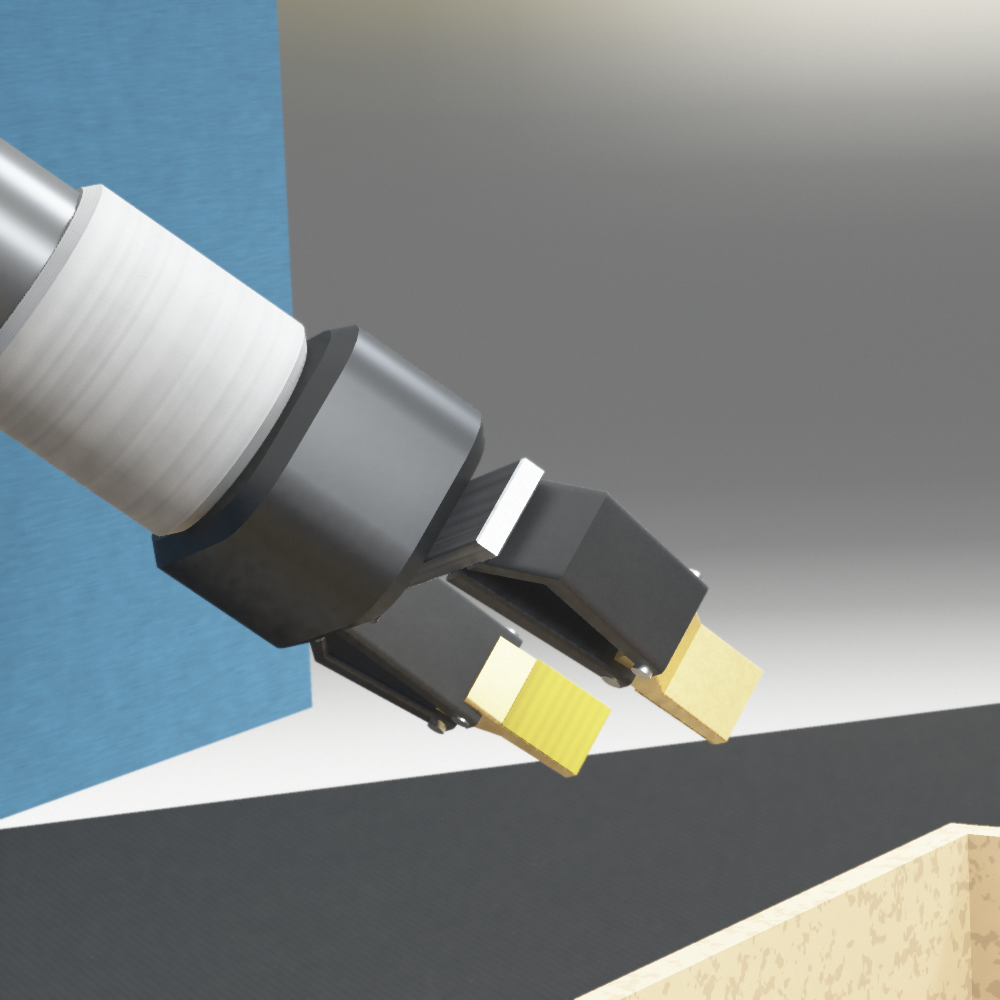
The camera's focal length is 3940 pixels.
Does the point at column 981, row 990 lie farther from the camera than the point at column 495, row 949? Yes or no?
Answer:
No
Less than 3 meters between the lens and the point at column 436, row 801? Yes or no?
Answer:
No
How far is the point at column 876, row 975 from where the picture was taken? [m]
Answer:
Around 0.84 meters
What is the distance between the camera and the point at column 138, row 739? [m]
Answer:
Around 5.69 meters
The point at column 376, row 925 from the point at column 138, row 739, distance? [m]
Answer:
Around 1.06 meters
camera distance: the point at column 51, row 162 less than the point at column 376, row 925? Yes or no?
Answer:
No
Next, the distance between the point at column 876, row 975 and the point at column 981, row 990. [m]
Answer:
Around 0.05 meters
